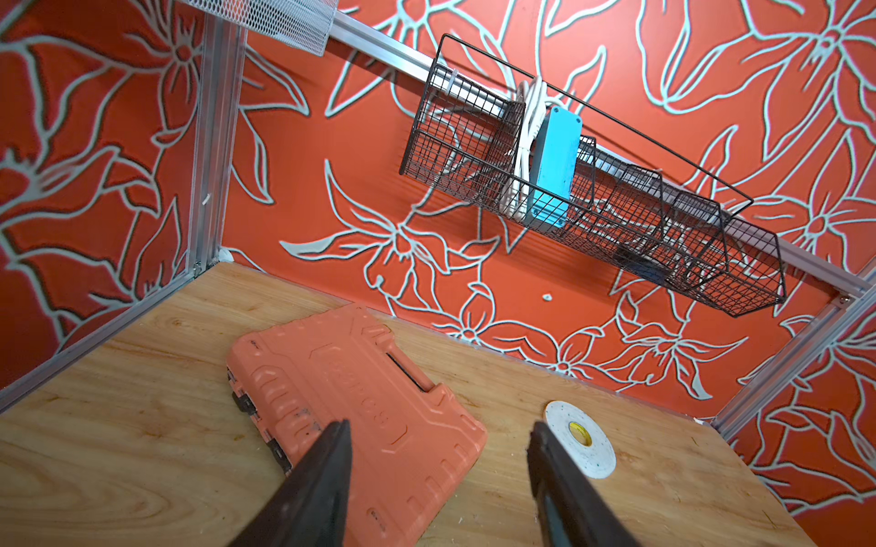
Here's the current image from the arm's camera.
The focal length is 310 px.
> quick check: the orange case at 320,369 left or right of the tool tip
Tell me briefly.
The orange case at 320,369? left.
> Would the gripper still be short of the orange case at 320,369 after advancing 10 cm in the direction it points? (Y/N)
Y
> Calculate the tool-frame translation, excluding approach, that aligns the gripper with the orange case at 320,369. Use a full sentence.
It's 14.1 cm to the left and 17.2 cm down in the gripper's frame.
